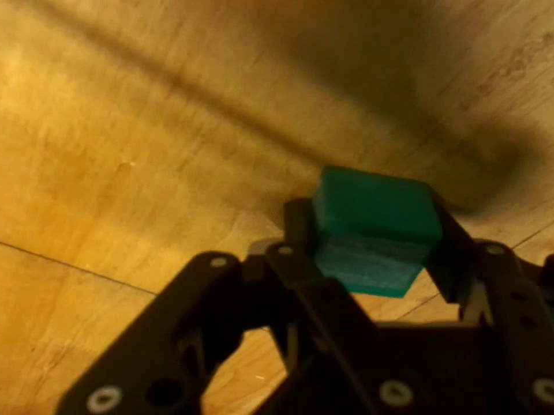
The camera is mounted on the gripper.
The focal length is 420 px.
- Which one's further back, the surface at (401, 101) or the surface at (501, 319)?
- the surface at (401, 101)
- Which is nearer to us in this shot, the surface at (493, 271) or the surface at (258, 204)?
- the surface at (493, 271)
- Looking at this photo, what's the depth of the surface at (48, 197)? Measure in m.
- 0.180 m
